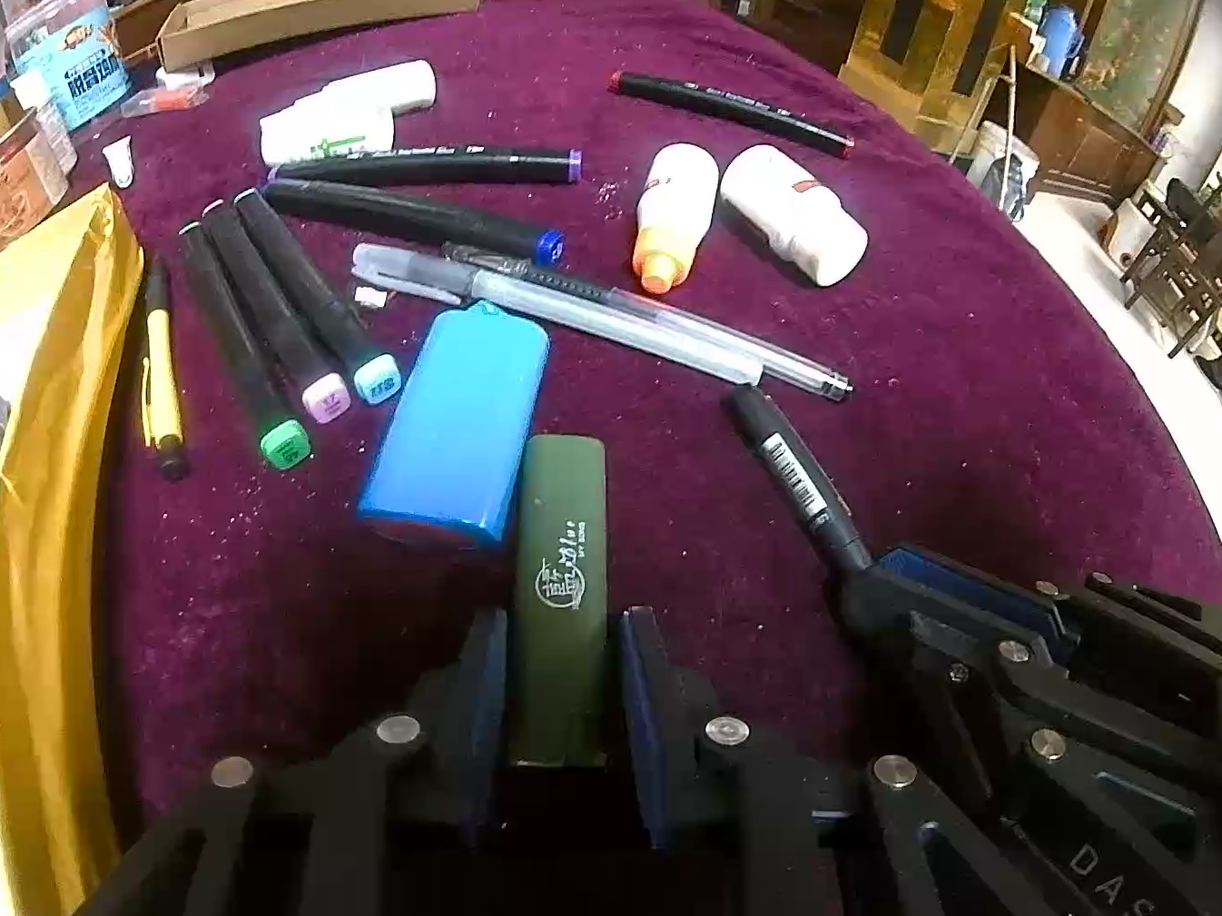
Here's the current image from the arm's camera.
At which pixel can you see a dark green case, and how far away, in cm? 560,556, 12.6cm
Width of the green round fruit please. Not in this picture.
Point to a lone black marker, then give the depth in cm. 730,106, 25.7cm
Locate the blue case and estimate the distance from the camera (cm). 458,420, 13.8cm
